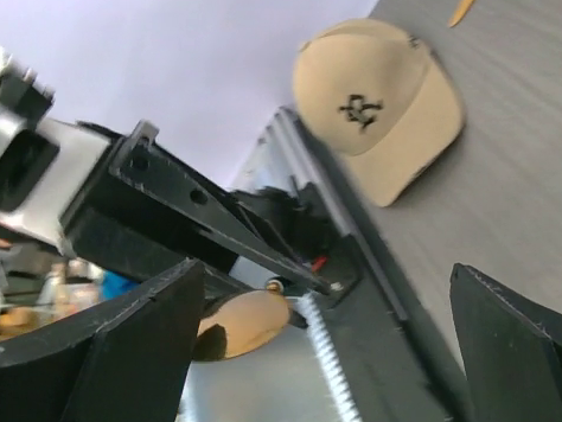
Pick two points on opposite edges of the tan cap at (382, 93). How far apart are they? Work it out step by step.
Real size ≈ 16.8 cm
Edge pixels: (326, 142), (431, 51)
Size in the image = √((431 - 326)² + (142 - 51)²) = 139 px
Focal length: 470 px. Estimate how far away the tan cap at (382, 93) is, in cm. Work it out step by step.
Depth = focal length · real size / size in the image = 470 · 16.8 / 139 = 56.8 cm
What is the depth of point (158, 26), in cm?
68.3
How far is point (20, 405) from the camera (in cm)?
6.4
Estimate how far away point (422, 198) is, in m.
0.529
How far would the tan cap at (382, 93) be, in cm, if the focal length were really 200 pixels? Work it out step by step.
Depth = focal length · real size / size in the image = 200 · 16.8 / 139 = 24.2 cm
